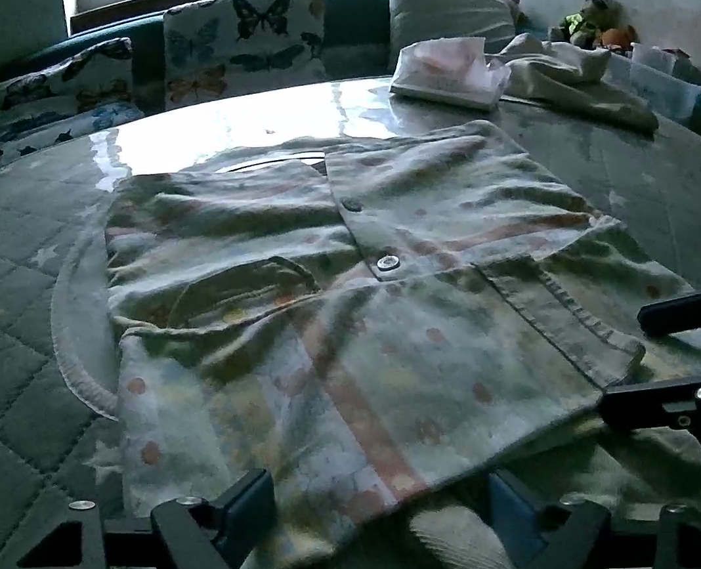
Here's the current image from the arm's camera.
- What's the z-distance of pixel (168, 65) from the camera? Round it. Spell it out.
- One hundred fifty-six centimetres
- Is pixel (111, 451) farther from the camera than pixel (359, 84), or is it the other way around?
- Pixel (359, 84)
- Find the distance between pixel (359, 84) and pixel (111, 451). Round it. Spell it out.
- Fifty-five centimetres
